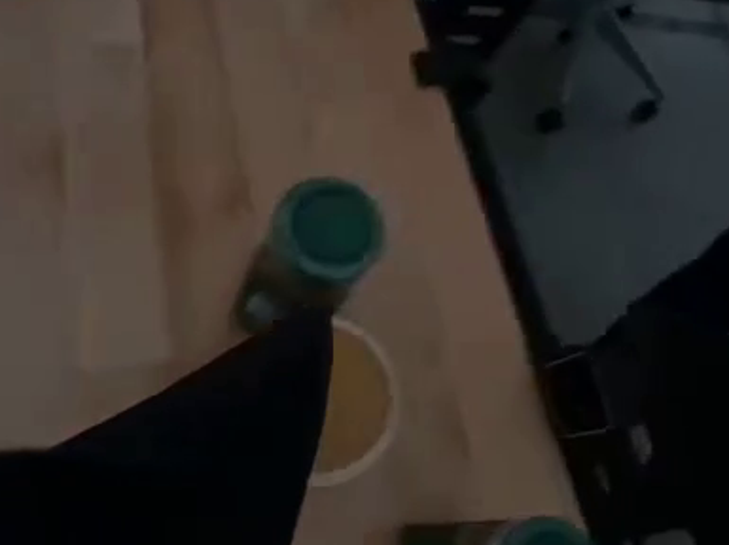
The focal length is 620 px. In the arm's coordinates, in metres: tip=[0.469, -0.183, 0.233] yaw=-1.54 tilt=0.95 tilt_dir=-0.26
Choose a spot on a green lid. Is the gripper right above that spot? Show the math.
Green lid: at (326, 231)
Where the gripper would land: (270, 498)
Gap right in the picture ≈ -0.007 m (measured parallel to the ground, though from here the point appears right of the landing spot)
Gap up in the picture ≈ 0.086 m
Picture right, in the arm's axes = (cos(yaw), sin(yaw)) = (cos(-1.54), sin(-1.54)) = (0.031, -1.000)
Picture up, in the arm's axes = (-sin(yaw), cos(yaw)) = (1.000, 0.031)
Move = gap right × picture right + gap up × picture up = -0.007 × (0.031, -1.000) + 0.086 × (1.000, 0.031) = (0.086, 0.010) m
New position = tip + move = (0.469, -0.183) + (0.086, 0.010) = (0.555, -0.173) m
Distance to move = √(0.086² + 0.010²) = 0.087 m
Lined up (within 0.02 m)? 0.087 ≥ 0.02, so no
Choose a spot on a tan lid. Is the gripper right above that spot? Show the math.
Tan lid: at (353, 402)
Where the gripper would land: (270, 498)
Gap right in the picture ≈ 0.008 m
Gap up in the picture ≈ 0.019 m
Picture right, in the arm's axes = (cos(yaw), sin(yaw)) = (cos(-1.54), sin(-1.54)) = (0.031, -1.000)
Picture up, in the arm's axes = (-sin(yaw), cos(yaw)) = (1.000, 0.031)
Move = gap right × picture right + gap up × picture up = 0.008 × (0.031, -1.000) + 0.019 × (1.000, 0.031) = (0.019, -0.007) m
New position = tip + move = (0.469, -0.183) + (0.019, -0.007) = (0.488, -0.190) m
Distance to move = √(0.019² + (-0.007)²) = 0.02025 m
Lined up (within 0.02 m)? 0.02025 ≥ 0.02, so no
